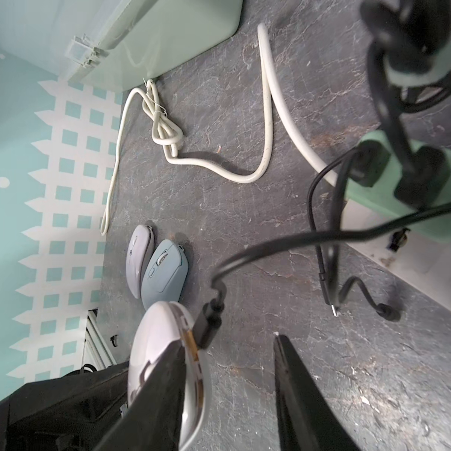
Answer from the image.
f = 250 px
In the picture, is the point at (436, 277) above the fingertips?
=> Yes.
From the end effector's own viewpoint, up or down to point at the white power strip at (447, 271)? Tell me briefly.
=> Up, in its own frame.
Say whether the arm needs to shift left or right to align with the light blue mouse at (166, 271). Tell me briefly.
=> Easy: left.
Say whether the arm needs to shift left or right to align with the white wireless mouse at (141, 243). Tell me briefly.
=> From what I can see, left.
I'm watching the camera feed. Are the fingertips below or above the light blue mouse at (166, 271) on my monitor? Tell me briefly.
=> In the camera image, the fingertips are below the light blue mouse at (166, 271).
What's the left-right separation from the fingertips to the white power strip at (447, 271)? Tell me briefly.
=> Close to 9.8 centimeters to the right.
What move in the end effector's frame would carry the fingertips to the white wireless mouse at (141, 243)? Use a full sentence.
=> Move 13.5 centimeters to the left, 11.8 centimeters down and 26.9 centimeters forward.
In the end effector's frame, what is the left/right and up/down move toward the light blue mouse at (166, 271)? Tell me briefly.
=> Move 7.6 centimeters to the left and 10.5 centimeters down.
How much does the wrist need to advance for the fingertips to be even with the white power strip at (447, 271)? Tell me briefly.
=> 2.9 centimeters in the pointing direction.
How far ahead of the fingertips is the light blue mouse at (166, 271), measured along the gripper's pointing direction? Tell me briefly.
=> 18.7 centimeters along the approach axis.
